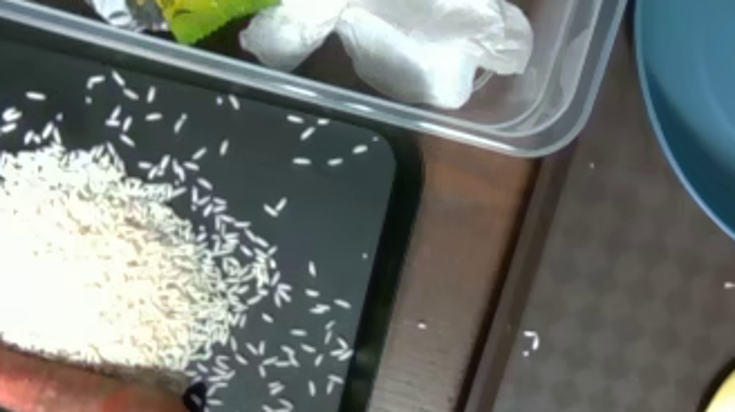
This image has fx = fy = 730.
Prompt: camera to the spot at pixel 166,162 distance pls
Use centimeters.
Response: In camera coordinates, the spot at pixel 166,162 has a depth of 30.9 centimetres.

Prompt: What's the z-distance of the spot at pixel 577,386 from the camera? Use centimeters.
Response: From the lens, the spot at pixel 577,386 is about 31.4 centimetres away.

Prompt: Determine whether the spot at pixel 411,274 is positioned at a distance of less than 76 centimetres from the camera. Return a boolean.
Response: True

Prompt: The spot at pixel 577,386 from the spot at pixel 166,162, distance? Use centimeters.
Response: distance from the spot at pixel 577,386 to the spot at pixel 166,162 is roughly 20.0 centimetres

